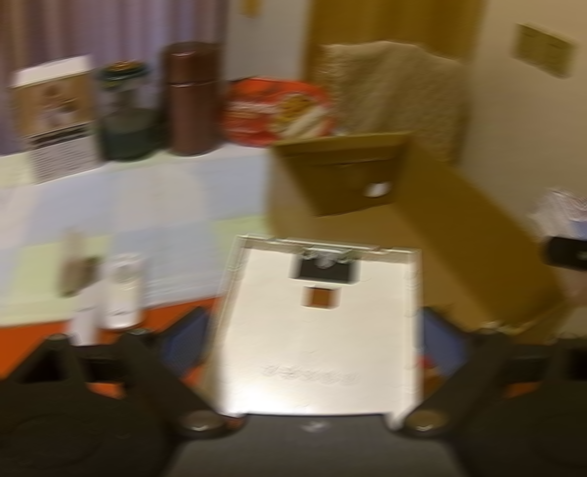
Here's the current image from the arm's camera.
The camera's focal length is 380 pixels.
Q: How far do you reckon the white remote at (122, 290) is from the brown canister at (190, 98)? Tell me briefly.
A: Around 36.4 cm, point to point.
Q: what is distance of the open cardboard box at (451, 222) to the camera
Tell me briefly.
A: 47.0 cm or so.
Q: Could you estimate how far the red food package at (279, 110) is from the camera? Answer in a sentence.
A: Its depth is about 67.6 cm.
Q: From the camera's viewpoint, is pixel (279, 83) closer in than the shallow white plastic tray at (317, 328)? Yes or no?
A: No.
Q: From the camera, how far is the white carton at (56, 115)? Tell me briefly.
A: About 51.1 cm from the camera.
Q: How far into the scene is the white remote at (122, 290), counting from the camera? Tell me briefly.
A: Close to 40.3 cm.
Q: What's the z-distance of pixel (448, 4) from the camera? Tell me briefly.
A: Estimated at 75.9 cm.
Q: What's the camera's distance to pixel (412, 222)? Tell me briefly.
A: Around 55.4 cm.
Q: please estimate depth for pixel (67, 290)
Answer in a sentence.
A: It's about 39.1 cm away.
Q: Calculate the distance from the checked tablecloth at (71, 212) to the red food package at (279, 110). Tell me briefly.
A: Best guess: 40.7 cm.
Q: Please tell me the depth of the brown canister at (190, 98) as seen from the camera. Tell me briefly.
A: Approximately 60.8 cm.
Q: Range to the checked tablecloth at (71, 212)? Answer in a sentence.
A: The camera is 51.4 cm from the checked tablecloth at (71, 212).
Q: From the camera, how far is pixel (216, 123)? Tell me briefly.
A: Depth: 67.8 cm.
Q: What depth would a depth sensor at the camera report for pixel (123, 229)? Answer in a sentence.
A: The camera is 50.0 cm from pixel (123, 229).
